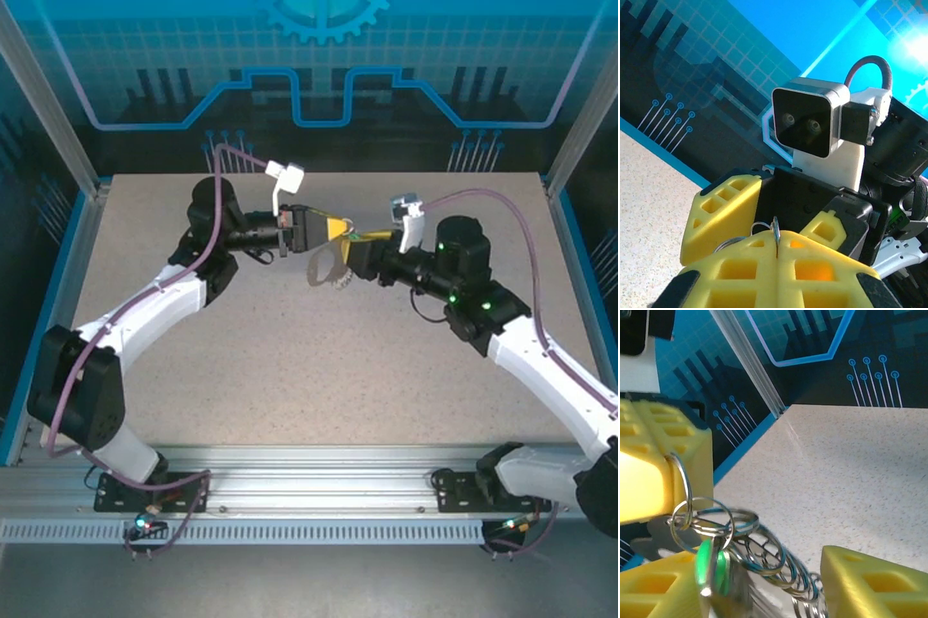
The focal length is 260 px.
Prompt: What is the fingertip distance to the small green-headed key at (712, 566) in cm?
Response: Roughly 2.2 centimeters.

